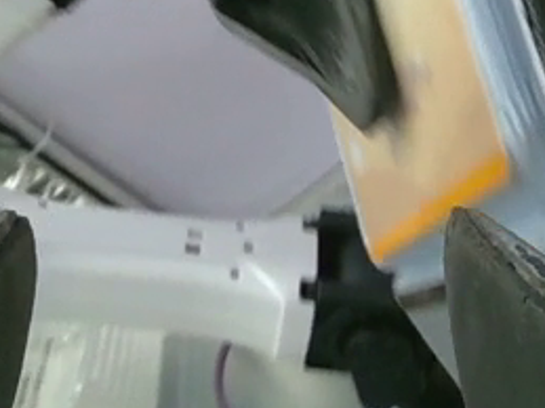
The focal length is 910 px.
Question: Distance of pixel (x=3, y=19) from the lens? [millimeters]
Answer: 367 mm

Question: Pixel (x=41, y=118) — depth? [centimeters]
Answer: 81.1 cm

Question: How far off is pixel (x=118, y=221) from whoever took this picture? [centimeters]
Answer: 49.6 cm

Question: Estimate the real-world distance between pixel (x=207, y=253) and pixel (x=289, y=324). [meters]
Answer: 0.057 m

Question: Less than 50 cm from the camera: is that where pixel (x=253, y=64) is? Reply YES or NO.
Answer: NO

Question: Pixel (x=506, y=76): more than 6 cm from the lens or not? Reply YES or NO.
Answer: YES

